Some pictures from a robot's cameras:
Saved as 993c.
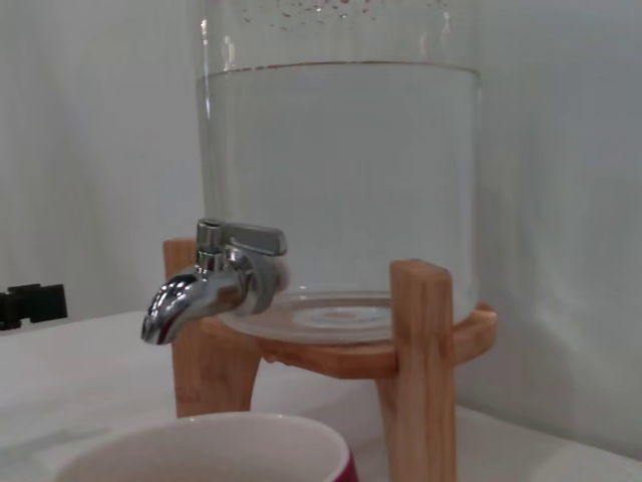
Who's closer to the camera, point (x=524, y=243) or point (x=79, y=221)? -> point (x=524, y=243)
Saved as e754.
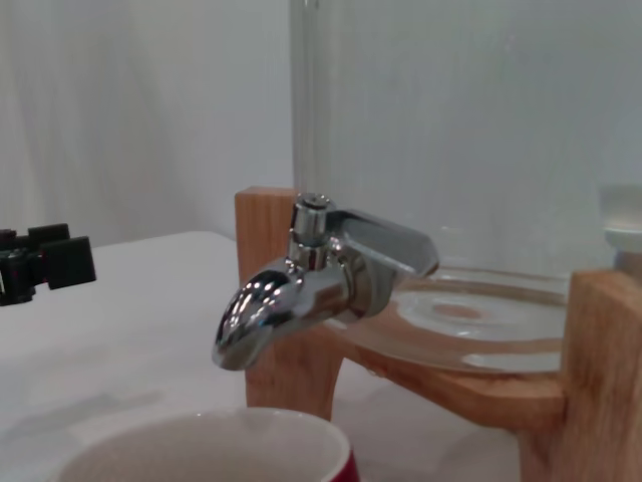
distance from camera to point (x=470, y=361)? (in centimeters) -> 21.4 centimetres
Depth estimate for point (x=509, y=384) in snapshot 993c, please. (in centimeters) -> 45.4 centimetres
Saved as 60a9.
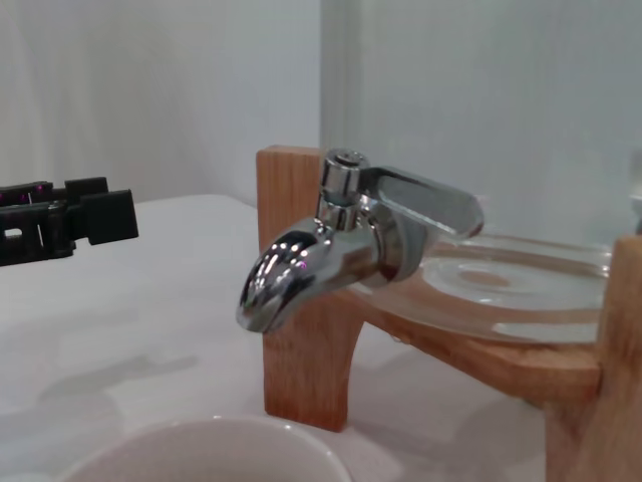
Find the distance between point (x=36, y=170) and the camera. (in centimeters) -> 113.1 centimetres
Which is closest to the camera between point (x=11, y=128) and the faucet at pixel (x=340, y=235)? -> the faucet at pixel (x=340, y=235)
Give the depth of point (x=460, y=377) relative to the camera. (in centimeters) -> 38.0 centimetres
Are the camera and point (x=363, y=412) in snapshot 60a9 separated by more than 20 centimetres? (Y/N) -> Y
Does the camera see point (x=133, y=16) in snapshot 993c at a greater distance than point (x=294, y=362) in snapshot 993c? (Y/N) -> Y
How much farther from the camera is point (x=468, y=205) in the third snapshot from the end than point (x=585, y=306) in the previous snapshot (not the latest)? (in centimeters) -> 12.4 centimetres
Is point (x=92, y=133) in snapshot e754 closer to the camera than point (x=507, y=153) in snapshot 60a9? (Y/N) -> N
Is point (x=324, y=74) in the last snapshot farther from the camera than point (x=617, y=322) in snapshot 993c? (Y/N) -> N
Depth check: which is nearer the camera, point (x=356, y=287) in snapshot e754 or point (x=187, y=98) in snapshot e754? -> point (x=356, y=287) in snapshot e754
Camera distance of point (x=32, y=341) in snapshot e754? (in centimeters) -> 46.4 centimetres
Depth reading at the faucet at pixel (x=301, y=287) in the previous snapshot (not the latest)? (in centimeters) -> 20.1 centimetres
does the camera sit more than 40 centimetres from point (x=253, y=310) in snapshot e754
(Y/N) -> N
